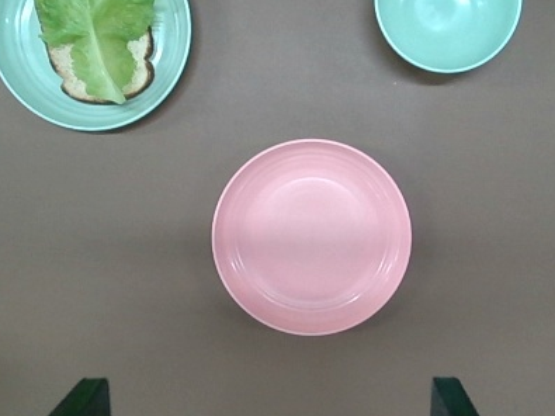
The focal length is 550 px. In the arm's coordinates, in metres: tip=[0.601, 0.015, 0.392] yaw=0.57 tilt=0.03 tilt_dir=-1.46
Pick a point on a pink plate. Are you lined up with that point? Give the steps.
Pink plate: at (312, 224)
Spot straight below the gripper: (302, 200)
Gap right in the picture ≈ 0.010 m
Gap up in the picture ≈ -0.025 m
Picture right, in the arm's axes = (cos(yaw), sin(yaw)) = (cos(0.57), sin(0.57)) = (0.842, 0.540)
Picture up, in the arm's axes = (-sin(yaw), cos(yaw)) = (-0.540, 0.842)
Move = gap right * picture right + gap up * picture up = 0.010 * (0.842, 0.540) + (-0.025) * (-0.540, 0.842) = (0.022, -0.016) m
Target = tip + move = (0.601, 0.015) + (0.022, -0.016) = (0.623, -0.001) m
Length of the move = sqrt(0.022^2 + (-0.016)^2) = 0.027 m
Lined up (within 0.02 m)? 0.027 >= 0.02, so no
